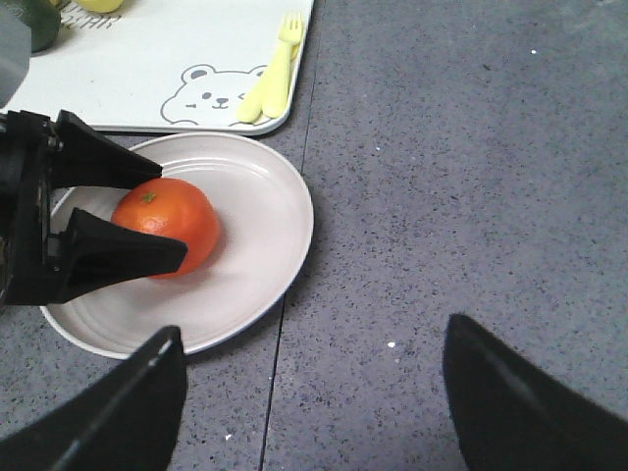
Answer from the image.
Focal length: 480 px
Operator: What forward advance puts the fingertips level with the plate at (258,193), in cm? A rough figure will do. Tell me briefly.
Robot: Looks like 27 centimetres.
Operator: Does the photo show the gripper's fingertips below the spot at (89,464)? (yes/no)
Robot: No.
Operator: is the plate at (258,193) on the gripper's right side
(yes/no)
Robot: no
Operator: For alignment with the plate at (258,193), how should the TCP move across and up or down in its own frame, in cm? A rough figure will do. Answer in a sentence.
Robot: Move the gripper 5 centimetres to the left and 4 centimetres down.
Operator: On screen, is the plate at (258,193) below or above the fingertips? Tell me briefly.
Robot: In the photo, the plate at (258,193) is above the fingertips.
